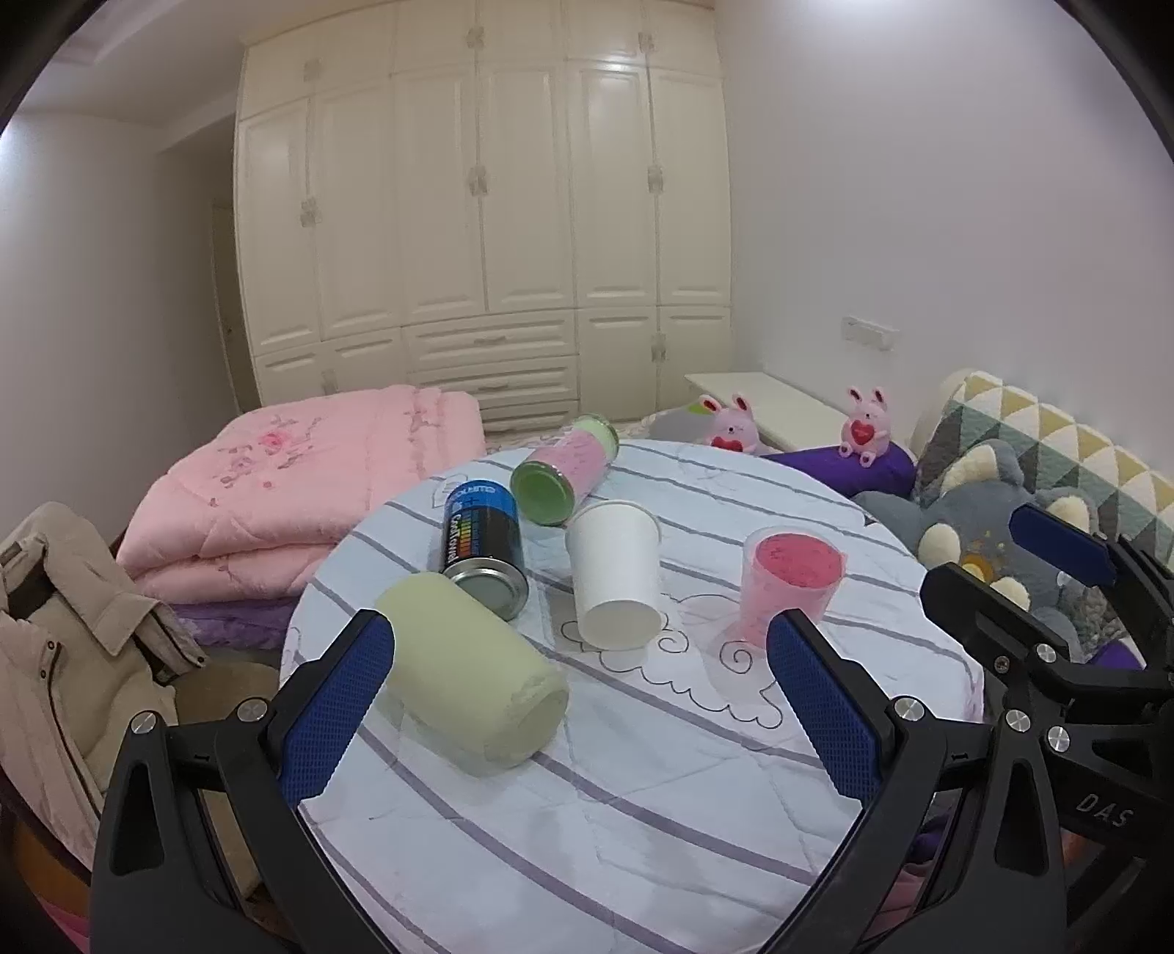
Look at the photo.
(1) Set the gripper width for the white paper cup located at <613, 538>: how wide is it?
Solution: It measures about 5.5 centimetres.
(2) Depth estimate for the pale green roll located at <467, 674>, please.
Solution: About 19.5 centimetres.
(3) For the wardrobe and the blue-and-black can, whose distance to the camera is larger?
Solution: The wardrobe.
